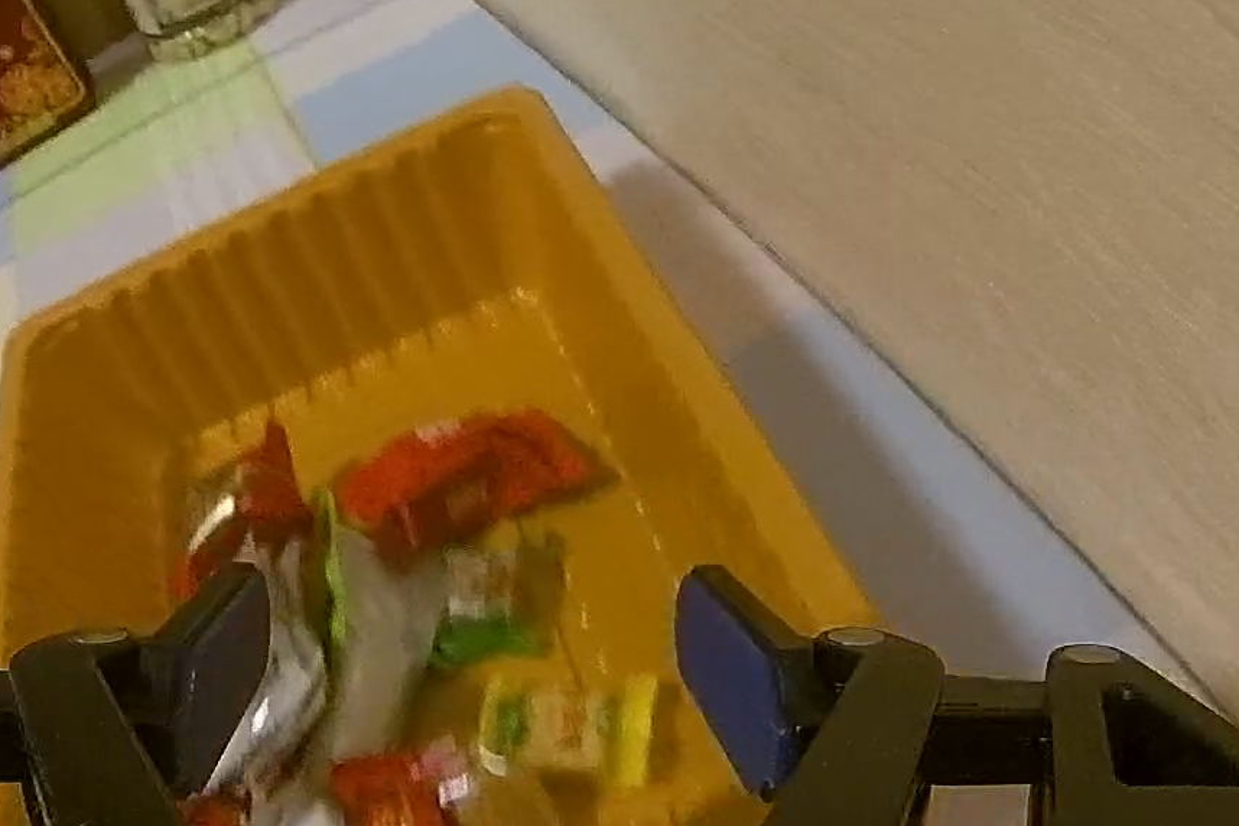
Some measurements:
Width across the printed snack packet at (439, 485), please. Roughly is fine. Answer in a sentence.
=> The real width of the printed snack packet at (439, 485) is roughly 3 centimetres.
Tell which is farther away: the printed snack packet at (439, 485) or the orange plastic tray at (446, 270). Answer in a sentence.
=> Of the printed snack packet at (439, 485) and the orange plastic tray at (446, 270), the one with the larger depth is the orange plastic tray.
